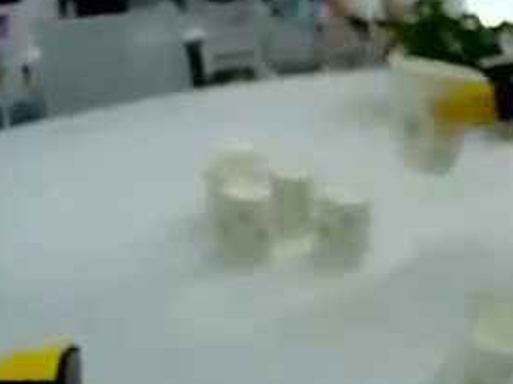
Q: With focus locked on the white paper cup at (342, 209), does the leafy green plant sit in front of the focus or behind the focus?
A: Behind the focus.
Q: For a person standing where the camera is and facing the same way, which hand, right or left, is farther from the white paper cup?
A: Left.
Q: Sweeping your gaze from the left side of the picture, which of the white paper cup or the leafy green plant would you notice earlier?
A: The white paper cup.
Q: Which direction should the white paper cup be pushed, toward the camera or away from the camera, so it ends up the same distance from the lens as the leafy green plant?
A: Away from the camera.
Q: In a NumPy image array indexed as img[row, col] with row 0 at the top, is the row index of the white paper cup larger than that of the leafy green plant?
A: Yes.
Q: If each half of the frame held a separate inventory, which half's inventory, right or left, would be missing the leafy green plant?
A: Left.
